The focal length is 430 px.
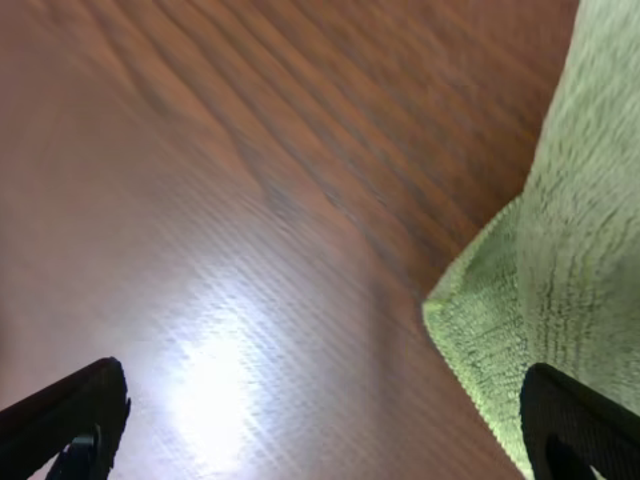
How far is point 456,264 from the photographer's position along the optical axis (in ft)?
0.56

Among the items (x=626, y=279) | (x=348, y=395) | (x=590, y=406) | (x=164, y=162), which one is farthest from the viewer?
(x=164, y=162)

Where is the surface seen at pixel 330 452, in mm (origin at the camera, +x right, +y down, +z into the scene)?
(4, 90, 182)

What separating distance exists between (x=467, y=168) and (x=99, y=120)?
0.575ft

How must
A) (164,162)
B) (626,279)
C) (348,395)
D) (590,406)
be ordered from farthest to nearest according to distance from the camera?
(164,162)
(348,395)
(626,279)
(590,406)

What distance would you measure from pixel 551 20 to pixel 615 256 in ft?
0.30

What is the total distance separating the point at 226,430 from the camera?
195 mm

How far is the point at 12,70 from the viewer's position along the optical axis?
227 millimetres

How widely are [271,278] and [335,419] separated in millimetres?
65

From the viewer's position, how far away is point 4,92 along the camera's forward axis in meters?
0.23

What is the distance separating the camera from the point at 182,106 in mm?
201

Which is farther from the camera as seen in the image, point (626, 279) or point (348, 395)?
point (348, 395)

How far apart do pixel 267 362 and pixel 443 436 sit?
78 millimetres

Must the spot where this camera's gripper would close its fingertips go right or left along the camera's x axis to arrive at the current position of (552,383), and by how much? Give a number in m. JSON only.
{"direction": "right", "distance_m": 0.045}

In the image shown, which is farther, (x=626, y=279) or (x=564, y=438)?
(x=626, y=279)

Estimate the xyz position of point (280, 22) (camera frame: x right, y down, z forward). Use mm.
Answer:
(-17, -96, 189)

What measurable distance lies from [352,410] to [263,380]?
0.133ft

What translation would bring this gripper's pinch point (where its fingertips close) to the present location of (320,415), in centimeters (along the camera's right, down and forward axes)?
(0.1, 4.0, 8.8)

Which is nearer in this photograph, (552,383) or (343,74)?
(552,383)

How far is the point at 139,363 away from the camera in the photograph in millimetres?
206

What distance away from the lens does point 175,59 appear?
202mm

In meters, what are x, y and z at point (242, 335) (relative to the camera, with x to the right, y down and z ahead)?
(-0.035, 0.042, 0.192)

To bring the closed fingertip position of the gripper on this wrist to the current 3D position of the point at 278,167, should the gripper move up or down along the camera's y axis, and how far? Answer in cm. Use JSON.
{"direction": "up", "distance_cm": 6.6}

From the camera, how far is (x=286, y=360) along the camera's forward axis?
0.19 m

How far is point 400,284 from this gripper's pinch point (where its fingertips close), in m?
0.09

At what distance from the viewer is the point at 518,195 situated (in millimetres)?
164

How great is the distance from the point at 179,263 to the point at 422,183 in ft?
0.38
